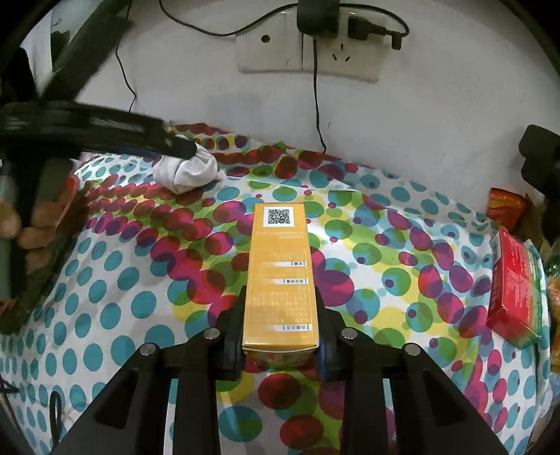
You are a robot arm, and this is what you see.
Q1. Could you check if the surface at (246,237) is closer to the camera than 7.6 centimetres?
Options: No | Yes
A1. No

Q2. What's the depth of the surface at (132,277) in this frame?
Options: 8 centimetres | 15 centimetres
A2. 15 centimetres

Q3. Report the point-to-point distance between the surface at (132,277) and the surface at (246,237).
Options: 11 centimetres | 30 centimetres | 15 centimetres | 21 centimetres
A3. 11 centimetres

